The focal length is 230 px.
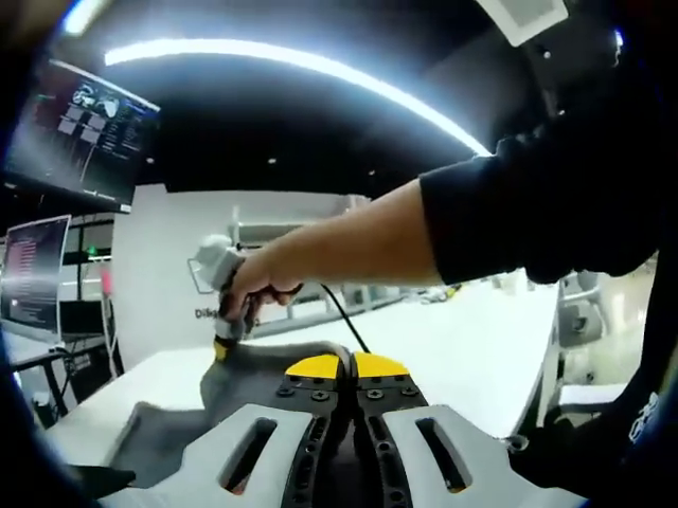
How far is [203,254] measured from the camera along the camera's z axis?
0.274 metres

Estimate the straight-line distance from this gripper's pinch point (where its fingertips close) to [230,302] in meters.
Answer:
0.199

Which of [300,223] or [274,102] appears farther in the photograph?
[300,223]

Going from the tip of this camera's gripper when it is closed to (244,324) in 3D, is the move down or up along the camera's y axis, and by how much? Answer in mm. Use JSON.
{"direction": "down", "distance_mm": 53}

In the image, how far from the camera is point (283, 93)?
5.937 feet

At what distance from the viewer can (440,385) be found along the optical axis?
26.5 centimetres

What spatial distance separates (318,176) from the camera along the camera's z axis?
10.779ft

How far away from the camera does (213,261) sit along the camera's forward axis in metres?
0.275

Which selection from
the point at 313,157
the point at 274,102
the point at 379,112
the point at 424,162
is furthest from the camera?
the point at 424,162

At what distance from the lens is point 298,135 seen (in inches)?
96.27

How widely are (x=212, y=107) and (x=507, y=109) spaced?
4153 mm

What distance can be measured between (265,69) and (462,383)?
94.85 inches

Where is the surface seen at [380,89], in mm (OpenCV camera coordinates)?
(347, -1492, 1629)

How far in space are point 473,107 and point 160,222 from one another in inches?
182.14

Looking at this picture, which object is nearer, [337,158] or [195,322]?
[195,322]

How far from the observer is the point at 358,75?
144.9cm

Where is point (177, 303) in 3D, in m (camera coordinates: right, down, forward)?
(-1.980, 0.596, 2.122)

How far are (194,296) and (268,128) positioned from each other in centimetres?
217.4

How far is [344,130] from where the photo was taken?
8.386 ft

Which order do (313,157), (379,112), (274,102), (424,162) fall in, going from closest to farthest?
1. (274,102)
2. (379,112)
3. (313,157)
4. (424,162)

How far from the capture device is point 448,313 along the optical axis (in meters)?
0.761

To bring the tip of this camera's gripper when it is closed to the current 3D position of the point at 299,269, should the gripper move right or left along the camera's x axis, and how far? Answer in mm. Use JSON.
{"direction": "left", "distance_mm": 43}

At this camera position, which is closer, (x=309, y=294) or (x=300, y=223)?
(x=300, y=223)

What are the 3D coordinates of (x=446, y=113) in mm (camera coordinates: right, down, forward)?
(1500, -2020, 2541)

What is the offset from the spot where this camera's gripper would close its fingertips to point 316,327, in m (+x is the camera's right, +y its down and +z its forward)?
(-0.146, 0.366, 1.091)

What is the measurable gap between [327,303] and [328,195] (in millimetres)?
1912

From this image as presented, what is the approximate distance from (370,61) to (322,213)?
2.433 metres
